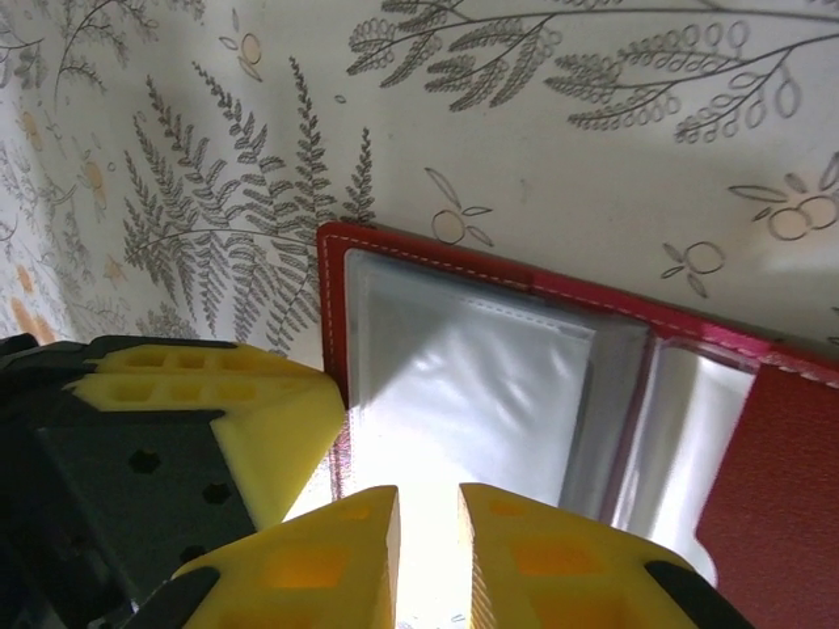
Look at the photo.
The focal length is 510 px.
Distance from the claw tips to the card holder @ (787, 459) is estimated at 6 cm.
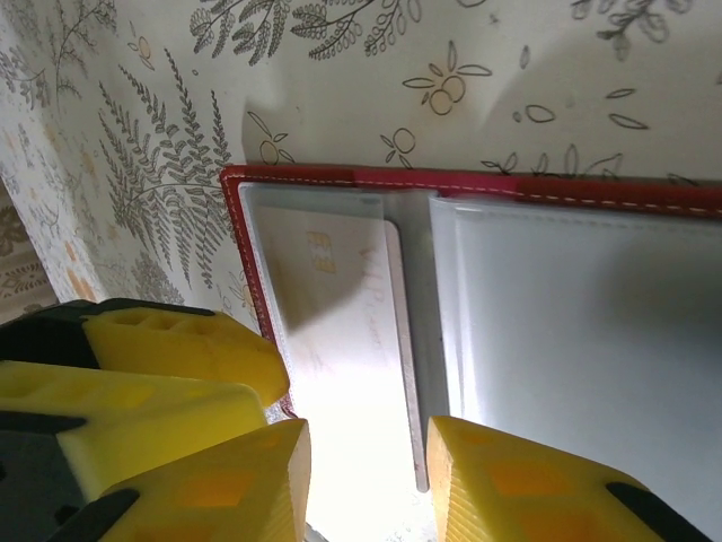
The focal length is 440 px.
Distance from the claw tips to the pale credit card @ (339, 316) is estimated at 4 cm.
